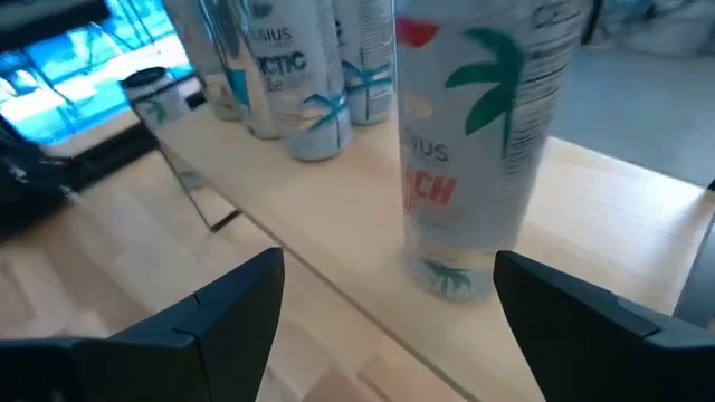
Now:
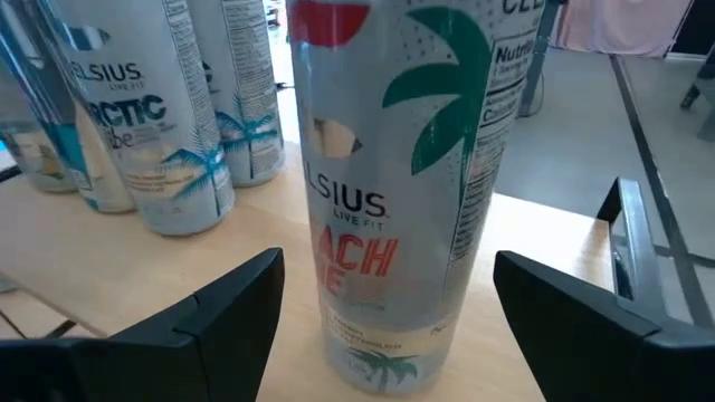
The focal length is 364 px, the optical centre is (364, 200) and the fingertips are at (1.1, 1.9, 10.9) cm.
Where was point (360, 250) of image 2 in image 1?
[429, 184]
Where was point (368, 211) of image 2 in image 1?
[436, 156]
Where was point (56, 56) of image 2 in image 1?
[238, 21]
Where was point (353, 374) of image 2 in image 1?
[422, 276]
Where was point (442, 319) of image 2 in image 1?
[492, 246]
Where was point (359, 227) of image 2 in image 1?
[429, 167]
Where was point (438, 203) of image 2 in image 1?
[486, 156]
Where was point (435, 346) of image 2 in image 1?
[484, 266]
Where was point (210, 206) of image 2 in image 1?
[333, 139]
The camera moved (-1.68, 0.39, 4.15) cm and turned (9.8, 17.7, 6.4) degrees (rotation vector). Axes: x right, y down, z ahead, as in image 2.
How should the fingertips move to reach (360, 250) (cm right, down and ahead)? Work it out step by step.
Same point in image 1: (429, 184)
Lens distortion: small
Corrected for the turn = (429, 184) rotated by (-9.8, -17.7, -6.4) degrees = (317, 246)
Parallax in x = 317 - 360 = -43 px
Pixels from centre = 317 - 364 = -47 px
Depth = (focal length * move right - pixels from centre * move ahead) / parallax = (364 * (-1.68) - (-47) * 4.15) / (-43) = (-611.52 - (-195.05)) / (-43) = -416.47 / (-43) = 9.7 cm
Right of the camera = (x - centre x) * depth / focal length = (360 - 364) * 9.7 / 364 = -0.1 cm
Down from the camera = (y - centre y) * depth / focal length = (250 - 200) * 9.7 / 364 = 1.3 cm
Offset = (right, down, depth) - fingertips = (-0.1, 1.3, 9.7) - (1.1, 1.9, 10.9) = (-1.2, -0.6, -1.2) cm
Between the fingers? yes
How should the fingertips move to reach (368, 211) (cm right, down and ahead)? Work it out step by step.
Same point in image 1: (436, 156)
Lens distortion: small
Corrected for the turn = (436, 156) rotated by (-9.8, -17.7, -6.4) degrees = (321, 218)
Parallax in x = 321 - 368 = -47 px
Pixels from centre = 321 - 364 = -43 px
Depth = (focal length * move right - pixels from centre * move ahead) / parallax = (364 * (-1.68) - (-43) * 4.15) / (-47) = (-611.52 - (-178.45)) / (-47) = -433.07 / (-47) = 9.2 cm
Right of the camera = (x - centre x) * depth / focal length = (368 - 364) * 9.2 / 364 = 0.1 cm
Down from the camera = (y - centre y) * depth / focal length = (211 - 200) * 9.2 / 364 = 0.3 cm
Offset = (right, down, depth) - fingertips = (0.1, 0.3, 9.2) - (1.1, 1.9, 10.9) = (-1.0, -1.6, -1.7) cm
Between the fingers? no
